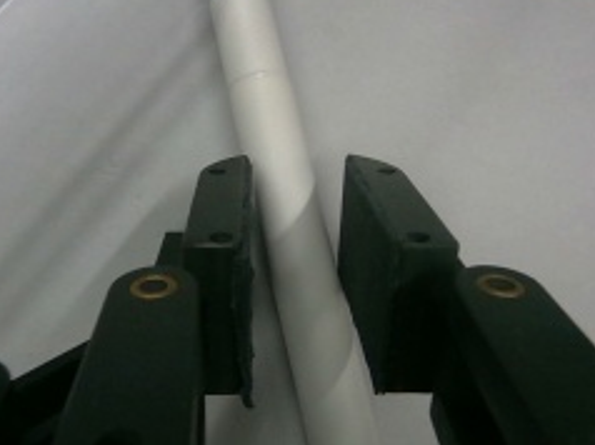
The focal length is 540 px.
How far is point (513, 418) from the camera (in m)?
0.06
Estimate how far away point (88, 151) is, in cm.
11.1
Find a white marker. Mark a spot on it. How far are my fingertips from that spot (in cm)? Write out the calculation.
Where the fingertips would meet: pixel (308, 237), depth ≈ 11.2 cm
White marker: pixel (331, 381), depth ≈ 9.0 cm
Ahead = object depth - fingertip depth = 9.0 - 11.2 = -2.2 cm
Right of the fingertips ≈ 0.2 cm
Down from the fingertips ≈ 2.3 cm
Total distance = √(ahead² + right² + down²) = √((-2.2)² + 0.2² + 2.3²) = 3.2 cm
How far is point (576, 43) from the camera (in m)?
0.13
